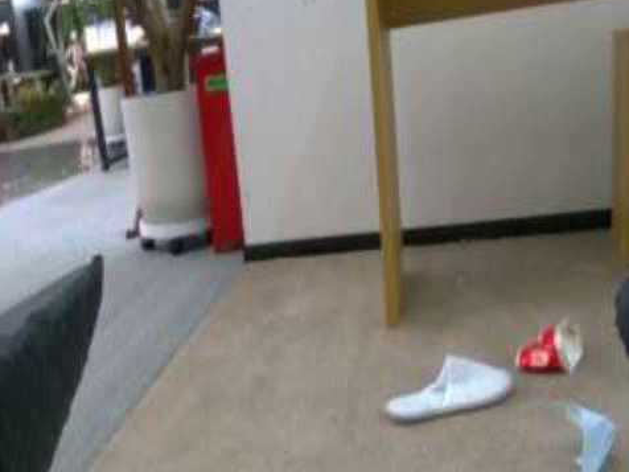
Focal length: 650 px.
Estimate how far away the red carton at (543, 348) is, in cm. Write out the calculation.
Physical span ≈ 11.5 cm
Edges: (521, 348), (582, 348)
Apparent span = 582 − 521 = 61 px
Depth = focal length × physical span / apparent span = 650 × 11.5 / 61 = 122.5 cm
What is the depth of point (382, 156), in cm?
148.5
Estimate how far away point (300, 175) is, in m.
2.16
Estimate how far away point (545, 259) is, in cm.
182.4
